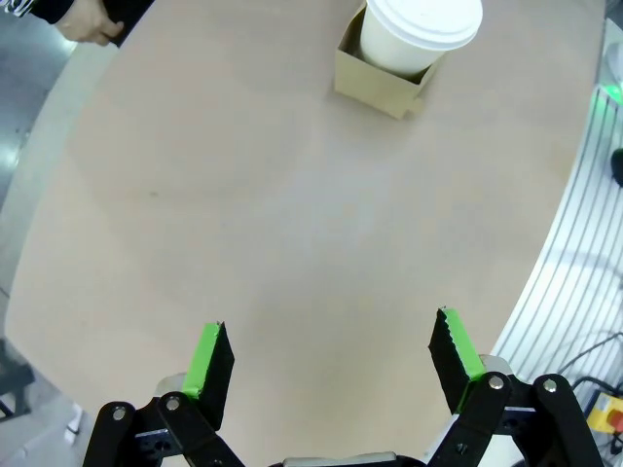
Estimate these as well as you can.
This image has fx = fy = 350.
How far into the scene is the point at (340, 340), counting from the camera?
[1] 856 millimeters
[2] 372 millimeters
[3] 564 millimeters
2
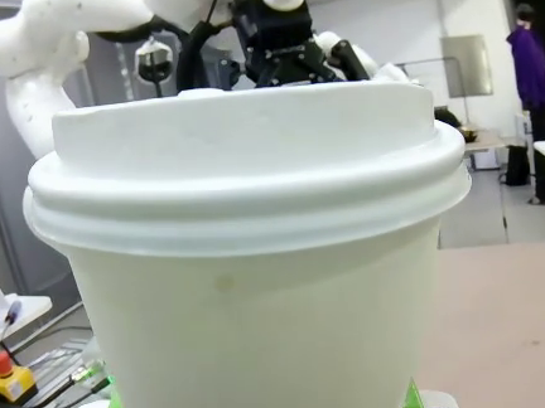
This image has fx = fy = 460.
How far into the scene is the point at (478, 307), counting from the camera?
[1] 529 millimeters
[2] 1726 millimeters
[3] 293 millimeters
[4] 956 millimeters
1
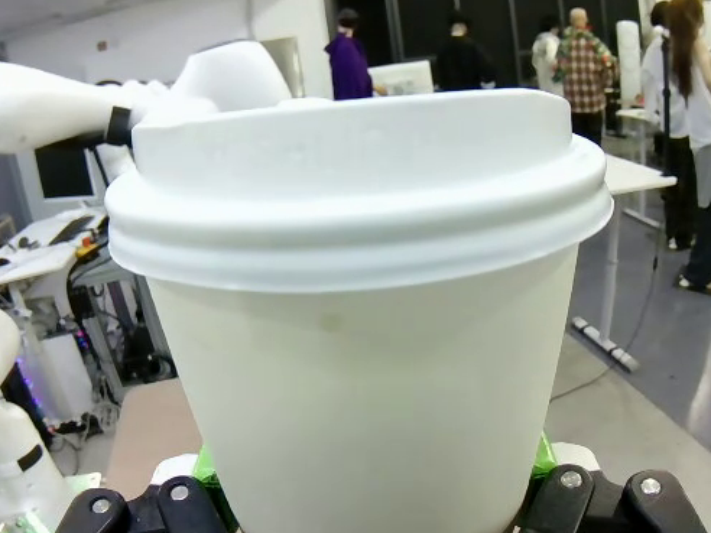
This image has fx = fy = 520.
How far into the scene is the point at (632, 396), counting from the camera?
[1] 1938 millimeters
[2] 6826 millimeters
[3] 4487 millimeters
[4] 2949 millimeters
1
